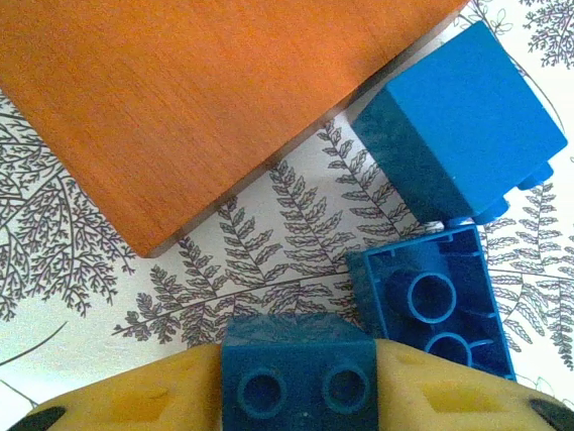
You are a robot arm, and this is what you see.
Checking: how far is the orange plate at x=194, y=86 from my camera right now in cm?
10.2
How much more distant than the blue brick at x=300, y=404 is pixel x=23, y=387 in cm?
2.9
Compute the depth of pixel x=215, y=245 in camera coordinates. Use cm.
11.6
